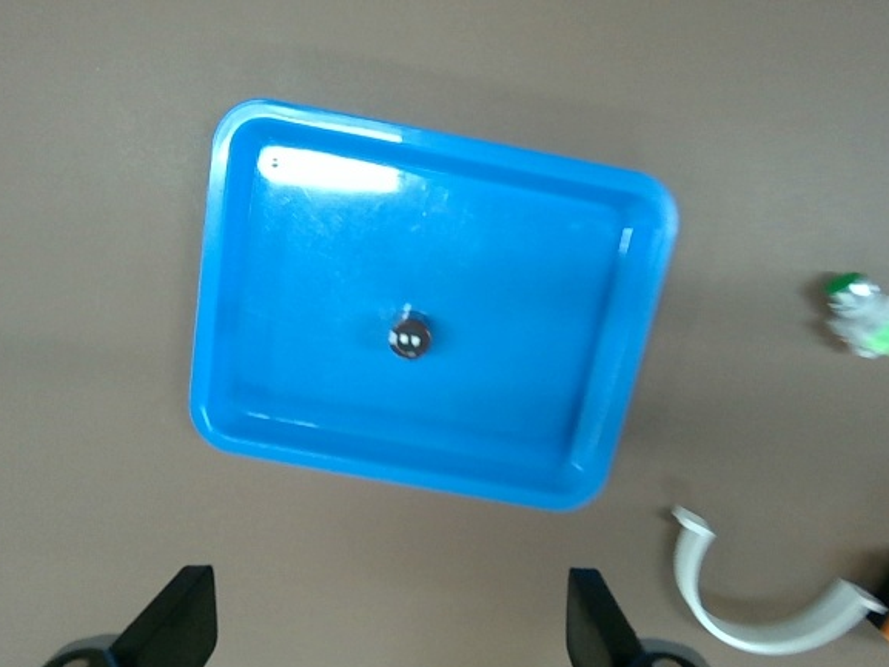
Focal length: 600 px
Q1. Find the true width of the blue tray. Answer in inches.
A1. around 13.1 in

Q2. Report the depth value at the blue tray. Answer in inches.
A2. around 18.4 in

